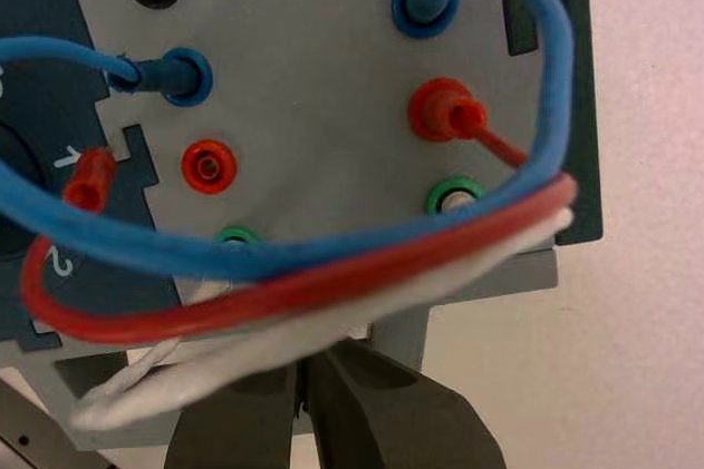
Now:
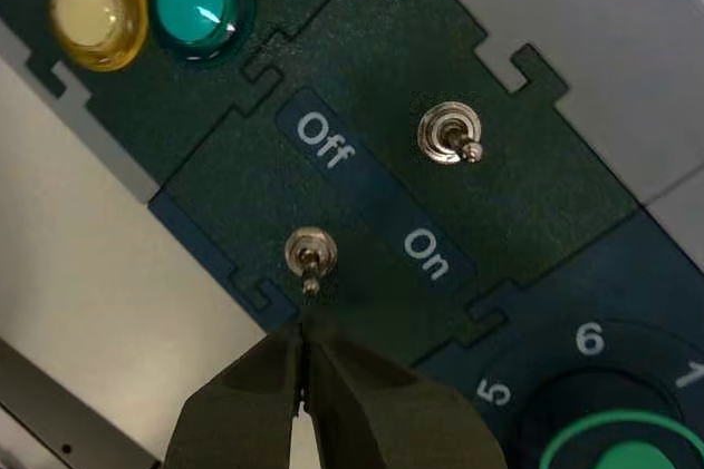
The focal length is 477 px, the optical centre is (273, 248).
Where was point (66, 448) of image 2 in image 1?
[23, 439]
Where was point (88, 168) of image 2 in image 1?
hidden
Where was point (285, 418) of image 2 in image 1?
on the gripper
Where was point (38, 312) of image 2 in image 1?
out of view
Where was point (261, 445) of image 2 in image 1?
on the gripper
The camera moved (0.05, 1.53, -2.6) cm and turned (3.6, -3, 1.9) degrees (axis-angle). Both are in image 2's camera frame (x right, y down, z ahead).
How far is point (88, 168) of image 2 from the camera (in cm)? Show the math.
Match in image 1: hidden, so can't triangulate
Depth by eye ≈ 25.7 cm
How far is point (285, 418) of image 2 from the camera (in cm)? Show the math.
Match in image 1: it moves with the camera, so can't triangulate
Depth by eye ≈ 7.8 cm
